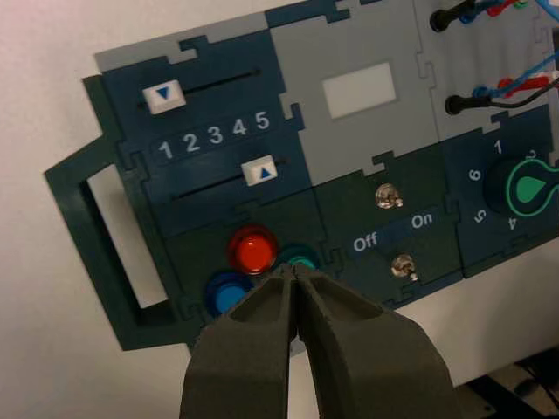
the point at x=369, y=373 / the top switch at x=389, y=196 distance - 0.20 m
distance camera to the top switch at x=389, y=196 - 0.26 m
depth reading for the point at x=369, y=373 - 0.07 m
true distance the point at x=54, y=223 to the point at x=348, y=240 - 0.22 m
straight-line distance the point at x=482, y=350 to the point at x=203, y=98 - 0.41 m
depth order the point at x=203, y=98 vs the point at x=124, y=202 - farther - The point at x=124, y=202
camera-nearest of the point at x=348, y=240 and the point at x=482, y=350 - The point at x=348, y=240
